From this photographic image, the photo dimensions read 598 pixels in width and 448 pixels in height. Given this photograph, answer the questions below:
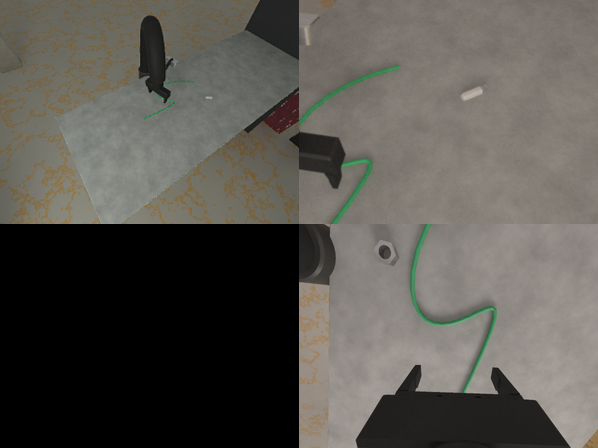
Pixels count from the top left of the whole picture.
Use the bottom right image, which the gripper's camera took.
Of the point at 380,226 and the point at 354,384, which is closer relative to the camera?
the point at 380,226

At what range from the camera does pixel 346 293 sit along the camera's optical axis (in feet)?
0.648

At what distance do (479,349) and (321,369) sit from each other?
1.677m

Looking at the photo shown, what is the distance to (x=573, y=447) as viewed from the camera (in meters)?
0.296

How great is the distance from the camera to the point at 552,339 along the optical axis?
0.220 m

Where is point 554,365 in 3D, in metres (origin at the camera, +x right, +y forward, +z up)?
(0.196, 0.234, -0.055)

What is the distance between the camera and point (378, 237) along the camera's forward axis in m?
0.176

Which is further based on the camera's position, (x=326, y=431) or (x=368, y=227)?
(x=326, y=431)

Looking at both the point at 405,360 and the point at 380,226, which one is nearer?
the point at 380,226

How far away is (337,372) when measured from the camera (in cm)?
23.8

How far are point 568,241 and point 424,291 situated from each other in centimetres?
21.6

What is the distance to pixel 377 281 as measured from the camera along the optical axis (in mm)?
192

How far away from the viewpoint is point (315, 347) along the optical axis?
3.864 feet

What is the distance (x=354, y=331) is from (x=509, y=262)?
270 millimetres

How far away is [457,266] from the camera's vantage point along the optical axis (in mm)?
187

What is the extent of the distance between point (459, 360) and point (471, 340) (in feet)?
0.144

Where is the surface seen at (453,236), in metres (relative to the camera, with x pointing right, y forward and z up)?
(0.007, 0.176, 0.139)

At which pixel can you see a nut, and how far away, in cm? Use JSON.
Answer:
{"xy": [381, 250], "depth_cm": 17.5}
